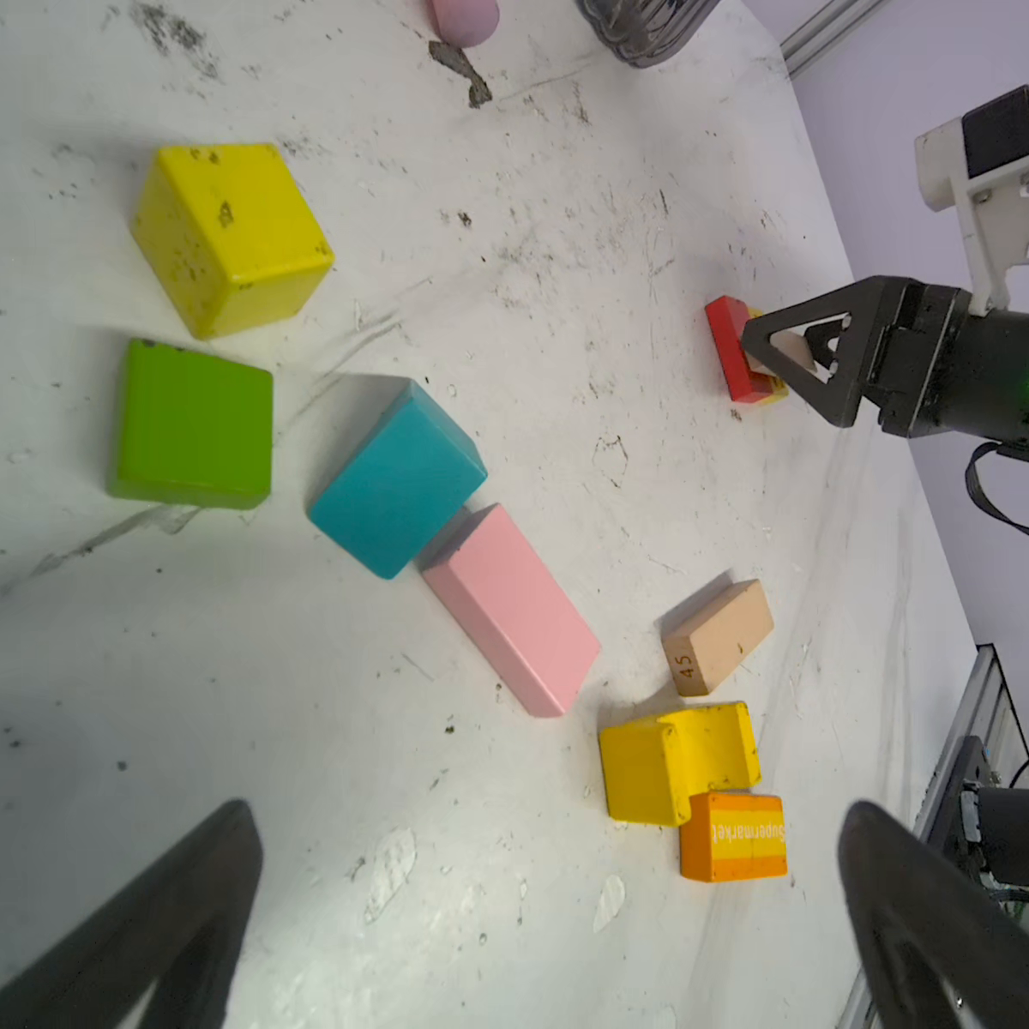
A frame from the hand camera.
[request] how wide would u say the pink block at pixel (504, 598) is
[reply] 3.2 centimetres.
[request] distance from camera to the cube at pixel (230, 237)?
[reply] 12.9 centimetres.
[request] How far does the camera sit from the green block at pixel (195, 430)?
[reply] 12.8 centimetres.
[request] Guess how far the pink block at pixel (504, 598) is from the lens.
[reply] 17.6 centimetres.
